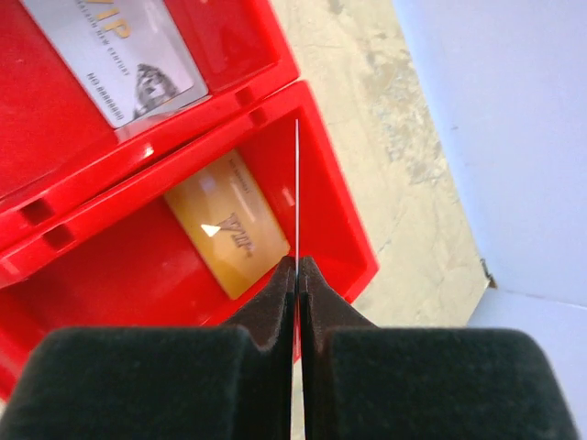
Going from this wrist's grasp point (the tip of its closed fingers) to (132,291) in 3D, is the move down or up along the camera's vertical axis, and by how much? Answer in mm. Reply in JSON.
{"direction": "down", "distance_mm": 22}

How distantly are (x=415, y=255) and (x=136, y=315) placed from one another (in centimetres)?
27.4

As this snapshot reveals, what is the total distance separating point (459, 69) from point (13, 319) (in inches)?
15.00

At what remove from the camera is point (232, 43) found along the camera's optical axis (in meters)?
0.179

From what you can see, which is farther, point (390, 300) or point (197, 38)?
point (390, 300)

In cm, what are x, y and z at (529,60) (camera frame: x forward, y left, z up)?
(29.7, -19.2, 13.7)

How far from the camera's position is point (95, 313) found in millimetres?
193

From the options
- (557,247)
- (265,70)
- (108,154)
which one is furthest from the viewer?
(557,247)

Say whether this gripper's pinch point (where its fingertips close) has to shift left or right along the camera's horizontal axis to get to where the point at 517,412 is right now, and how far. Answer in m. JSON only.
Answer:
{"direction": "right", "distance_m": 0.019}

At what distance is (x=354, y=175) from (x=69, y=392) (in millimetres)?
293

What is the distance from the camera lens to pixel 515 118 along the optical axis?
33.7 centimetres

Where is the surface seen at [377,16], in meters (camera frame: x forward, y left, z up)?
(0.313, -0.068, 0.183)

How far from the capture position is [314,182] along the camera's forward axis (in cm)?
19.8

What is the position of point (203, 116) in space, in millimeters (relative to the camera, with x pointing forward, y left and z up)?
(143, 38, 43)

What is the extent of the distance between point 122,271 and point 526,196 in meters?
0.395

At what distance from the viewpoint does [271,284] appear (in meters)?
0.109

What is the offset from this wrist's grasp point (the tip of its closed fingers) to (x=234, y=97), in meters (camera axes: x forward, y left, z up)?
(0.001, 0.026, 0.069)

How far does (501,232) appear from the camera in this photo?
442 millimetres

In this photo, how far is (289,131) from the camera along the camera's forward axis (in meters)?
0.187

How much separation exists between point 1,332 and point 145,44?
0.152 metres

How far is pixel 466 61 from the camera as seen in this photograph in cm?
33.0

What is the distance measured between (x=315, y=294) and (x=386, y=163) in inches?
10.22

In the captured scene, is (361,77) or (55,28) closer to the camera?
(55,28)

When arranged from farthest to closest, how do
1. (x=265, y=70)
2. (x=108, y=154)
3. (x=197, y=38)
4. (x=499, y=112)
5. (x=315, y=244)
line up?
(x=499, y=112)
(x=315, y=244)
(x=197, y=38)
(x=265, y=70)
(x=108, y=154)

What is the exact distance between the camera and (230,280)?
235mm

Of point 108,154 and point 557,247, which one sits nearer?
point 108,154

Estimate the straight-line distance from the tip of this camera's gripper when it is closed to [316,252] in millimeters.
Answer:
92
